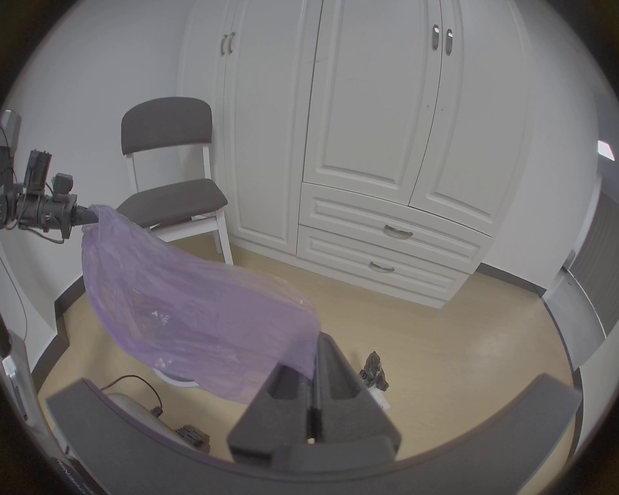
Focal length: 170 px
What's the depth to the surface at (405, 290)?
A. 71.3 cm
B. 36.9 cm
A. 71.3 cm
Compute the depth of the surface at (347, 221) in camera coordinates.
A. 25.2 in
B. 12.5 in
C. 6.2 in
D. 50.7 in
A. 25.2 in
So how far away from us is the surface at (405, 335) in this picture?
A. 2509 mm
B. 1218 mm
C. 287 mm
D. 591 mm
D. 591 mm
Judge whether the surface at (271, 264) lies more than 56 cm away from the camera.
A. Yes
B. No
A. Yes
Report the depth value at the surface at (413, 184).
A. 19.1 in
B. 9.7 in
A. 19.1 in
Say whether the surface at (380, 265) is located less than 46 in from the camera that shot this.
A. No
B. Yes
B. Yes
